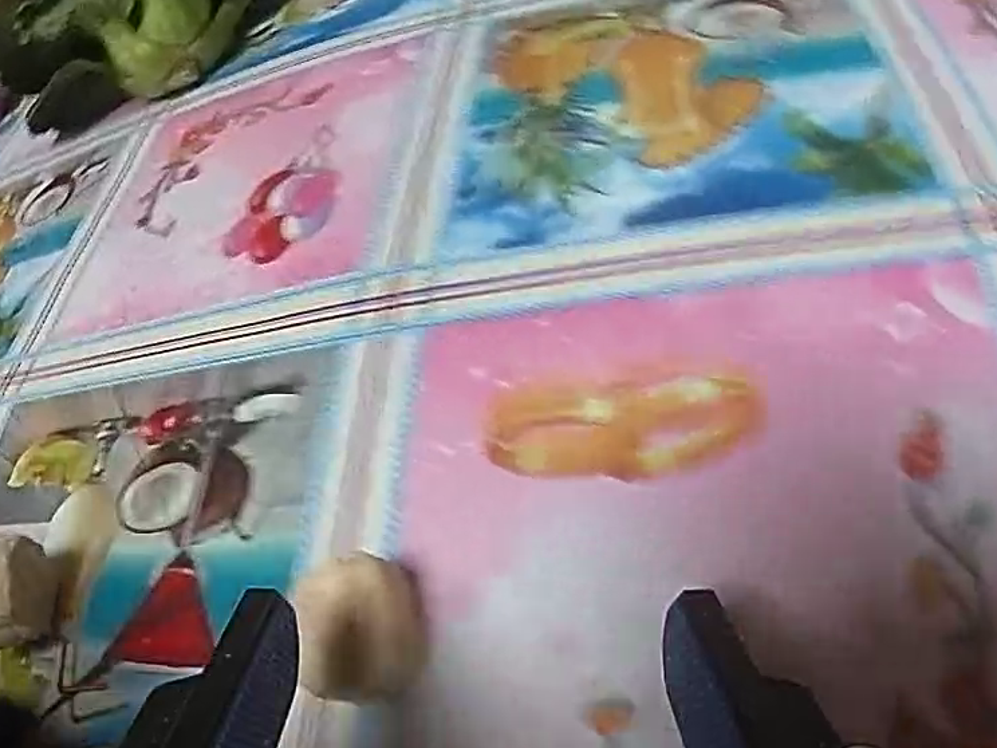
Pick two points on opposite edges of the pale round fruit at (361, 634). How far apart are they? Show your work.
Real span ≈ 2.7 cm
Edges: (354, 553), (368, 702)
Span in pixels = sqrt((368 - 354)^2 + (702 - 553)^2) = 150 px
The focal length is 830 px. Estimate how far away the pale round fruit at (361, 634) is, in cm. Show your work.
Depth = focal length * real span / span in pixels = 830 * 2.7 / 150 = 14.9 cm
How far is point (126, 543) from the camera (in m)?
0.181
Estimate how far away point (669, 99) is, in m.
0.212
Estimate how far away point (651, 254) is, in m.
0.180
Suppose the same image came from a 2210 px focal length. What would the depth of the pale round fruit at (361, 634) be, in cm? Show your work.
Depth = focal length * real span / span in pixels = 2210 * 2.7 / 150 = 39.8 cm
